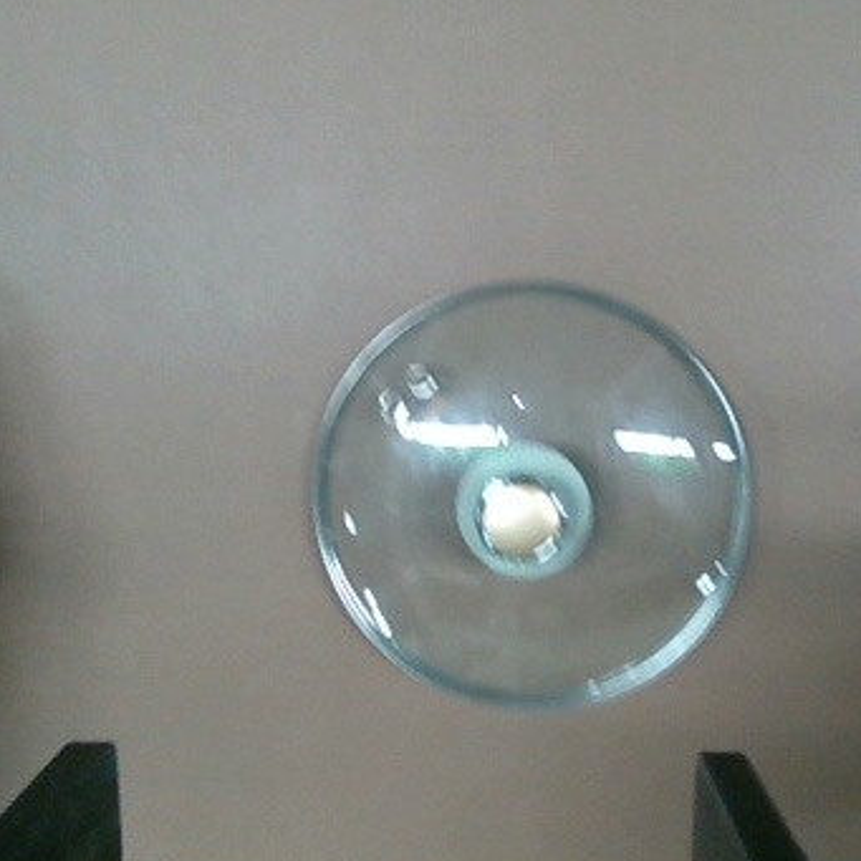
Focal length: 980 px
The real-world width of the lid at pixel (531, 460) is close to 24 cm.
